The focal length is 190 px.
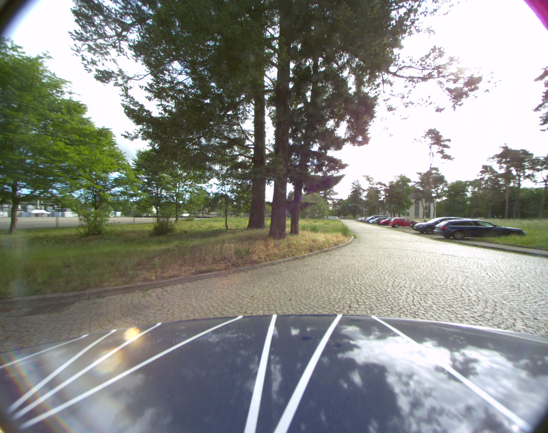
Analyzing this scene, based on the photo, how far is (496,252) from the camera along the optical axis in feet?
32.5

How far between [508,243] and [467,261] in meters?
6.99

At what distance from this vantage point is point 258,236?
30.9 ft

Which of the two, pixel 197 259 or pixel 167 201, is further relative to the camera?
pixel 167 201

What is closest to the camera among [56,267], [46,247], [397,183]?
[56,267]

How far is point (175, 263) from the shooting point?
5800 mm

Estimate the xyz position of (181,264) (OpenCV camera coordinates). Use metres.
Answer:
(-2.82, 1.39, 5.80)

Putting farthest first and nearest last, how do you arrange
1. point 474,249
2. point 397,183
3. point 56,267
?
1. point 397,183
2. point 474,249
3. point 56,267

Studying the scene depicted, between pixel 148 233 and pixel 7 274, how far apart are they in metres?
6.00

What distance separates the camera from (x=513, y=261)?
7.61 meters

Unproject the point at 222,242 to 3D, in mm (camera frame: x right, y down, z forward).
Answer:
(-2384, 1100, 8773)

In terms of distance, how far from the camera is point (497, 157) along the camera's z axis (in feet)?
162

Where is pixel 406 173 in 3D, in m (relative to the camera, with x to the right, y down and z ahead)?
(50.17, -17.42, 73.64)

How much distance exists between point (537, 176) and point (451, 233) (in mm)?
65366

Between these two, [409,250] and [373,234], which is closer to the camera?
[409,250]

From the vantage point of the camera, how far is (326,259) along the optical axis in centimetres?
786

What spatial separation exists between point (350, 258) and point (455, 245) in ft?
31.0

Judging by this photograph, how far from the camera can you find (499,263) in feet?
23.5

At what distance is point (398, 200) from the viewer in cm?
6410

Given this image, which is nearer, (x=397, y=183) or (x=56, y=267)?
(x=56, y=267)

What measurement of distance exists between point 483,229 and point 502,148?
61.2 meters

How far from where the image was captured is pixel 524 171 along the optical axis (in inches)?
1919

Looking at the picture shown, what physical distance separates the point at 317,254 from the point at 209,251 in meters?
4.40
